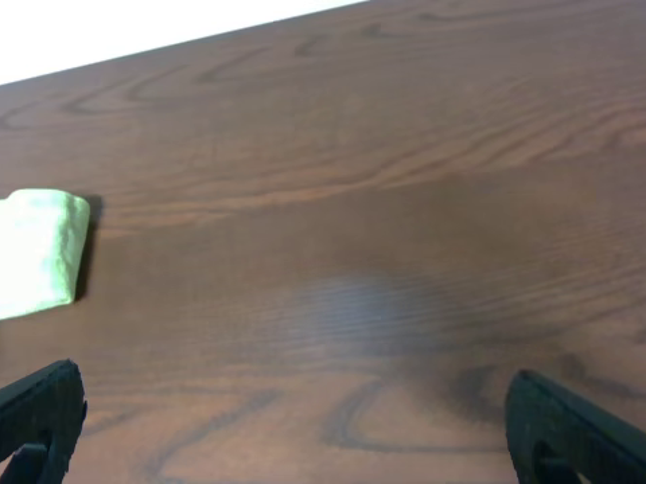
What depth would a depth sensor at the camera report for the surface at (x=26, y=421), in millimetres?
approx. 72 millimetres
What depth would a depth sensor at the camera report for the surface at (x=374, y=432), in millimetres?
approx. 307 millimetres
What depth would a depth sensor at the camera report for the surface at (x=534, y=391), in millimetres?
approx. 88 millimetres
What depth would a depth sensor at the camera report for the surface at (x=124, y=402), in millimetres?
approx. 339 millimetres
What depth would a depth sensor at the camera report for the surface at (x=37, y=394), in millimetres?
approx. 75 millimetres
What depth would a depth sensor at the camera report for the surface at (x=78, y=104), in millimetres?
approx. 581 millimetres
